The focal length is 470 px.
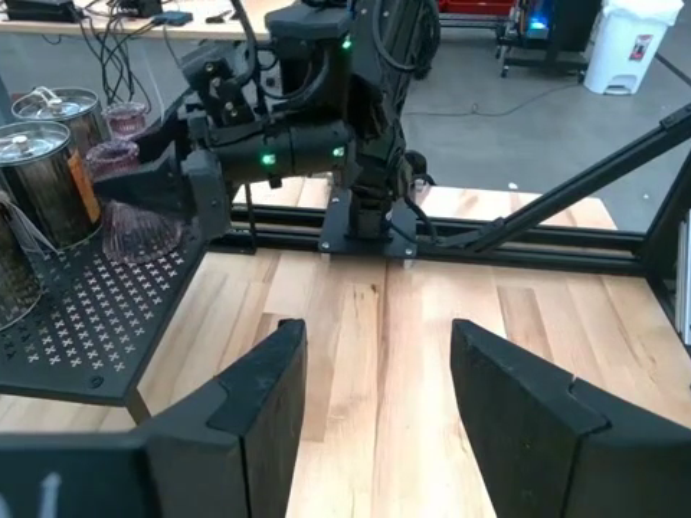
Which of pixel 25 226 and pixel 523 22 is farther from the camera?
pixel 523 22

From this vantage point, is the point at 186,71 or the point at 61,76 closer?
the point at 186,71

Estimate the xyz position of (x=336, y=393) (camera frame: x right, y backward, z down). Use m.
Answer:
(-0.009, -0.465, 0.135)

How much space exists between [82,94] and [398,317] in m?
0.408

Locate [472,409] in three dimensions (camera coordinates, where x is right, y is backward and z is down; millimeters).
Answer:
(25, -91, 30)

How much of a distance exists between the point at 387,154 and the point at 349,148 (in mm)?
126

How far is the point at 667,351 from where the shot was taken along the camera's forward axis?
513 mm

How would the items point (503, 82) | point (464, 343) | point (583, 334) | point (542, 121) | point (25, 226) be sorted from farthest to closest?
point (503, 82) → point (542, 121) → point (583, 334) → point (25, 226) → point (464, 343)

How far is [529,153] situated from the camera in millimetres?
2820

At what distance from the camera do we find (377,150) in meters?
0.505

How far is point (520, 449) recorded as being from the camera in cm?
7.4

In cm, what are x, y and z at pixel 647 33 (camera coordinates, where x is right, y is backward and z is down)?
(217.5, -337.0, -162.5)

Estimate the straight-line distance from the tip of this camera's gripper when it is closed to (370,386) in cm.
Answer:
37.9

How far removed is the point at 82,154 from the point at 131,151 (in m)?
0.065

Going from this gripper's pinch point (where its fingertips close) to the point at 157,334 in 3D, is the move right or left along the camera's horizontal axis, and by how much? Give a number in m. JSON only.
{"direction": "left", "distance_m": 0.150}

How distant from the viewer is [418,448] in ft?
1.384

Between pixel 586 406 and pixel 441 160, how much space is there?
2779 mm

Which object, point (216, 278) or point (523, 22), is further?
point (523, 22)

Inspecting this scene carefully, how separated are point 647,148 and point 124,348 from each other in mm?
539

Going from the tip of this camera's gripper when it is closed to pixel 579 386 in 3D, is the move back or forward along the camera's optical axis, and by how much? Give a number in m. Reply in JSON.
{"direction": "back", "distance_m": 0.037}

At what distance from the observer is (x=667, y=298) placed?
1.873 ft

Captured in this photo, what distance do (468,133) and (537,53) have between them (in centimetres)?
169.1

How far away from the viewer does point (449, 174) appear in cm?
261.5

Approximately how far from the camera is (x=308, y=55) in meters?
0.343

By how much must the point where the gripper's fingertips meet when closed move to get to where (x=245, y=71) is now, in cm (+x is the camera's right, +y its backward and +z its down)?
(-8.2, -22.9, -15.7)

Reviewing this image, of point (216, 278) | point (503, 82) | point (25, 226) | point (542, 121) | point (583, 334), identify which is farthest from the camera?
point (503, 82)

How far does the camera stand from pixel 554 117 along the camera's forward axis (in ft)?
10.659
